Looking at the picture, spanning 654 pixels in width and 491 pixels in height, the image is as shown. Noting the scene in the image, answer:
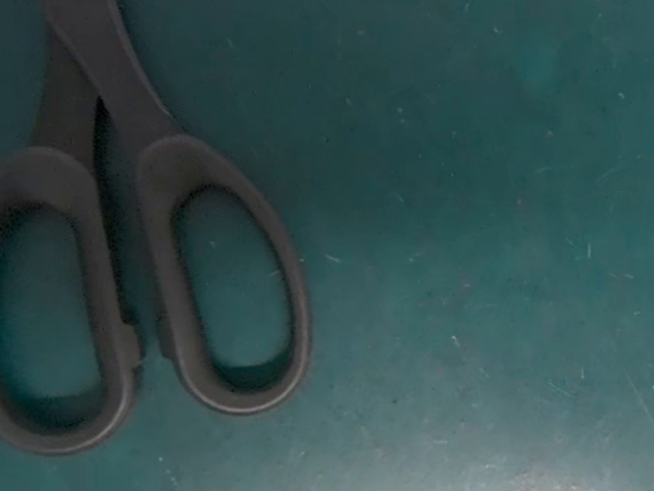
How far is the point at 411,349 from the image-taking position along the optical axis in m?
0.19

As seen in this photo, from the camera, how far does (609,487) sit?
7.37 inches

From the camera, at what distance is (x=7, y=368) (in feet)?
0.60

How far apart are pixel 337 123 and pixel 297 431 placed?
0.08 meters

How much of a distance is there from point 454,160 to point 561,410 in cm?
7.6

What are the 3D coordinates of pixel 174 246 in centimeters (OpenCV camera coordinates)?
(-3.3, 0.2, 17.8)

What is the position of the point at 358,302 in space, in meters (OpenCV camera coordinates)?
(0.010, 0.015, 0.185)

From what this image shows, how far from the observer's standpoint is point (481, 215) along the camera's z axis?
187 mm

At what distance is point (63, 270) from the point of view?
18.3cm

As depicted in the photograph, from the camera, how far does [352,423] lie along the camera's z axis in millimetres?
185

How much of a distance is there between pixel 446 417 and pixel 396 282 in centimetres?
3.9

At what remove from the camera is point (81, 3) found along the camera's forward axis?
0.18 m

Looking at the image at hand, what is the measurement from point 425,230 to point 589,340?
5.9cm

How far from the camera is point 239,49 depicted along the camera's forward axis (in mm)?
186

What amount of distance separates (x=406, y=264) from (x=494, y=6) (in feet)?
0.24

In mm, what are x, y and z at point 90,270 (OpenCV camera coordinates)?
(-50, 7, 176)

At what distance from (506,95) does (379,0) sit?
0.132ft

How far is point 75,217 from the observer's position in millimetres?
176
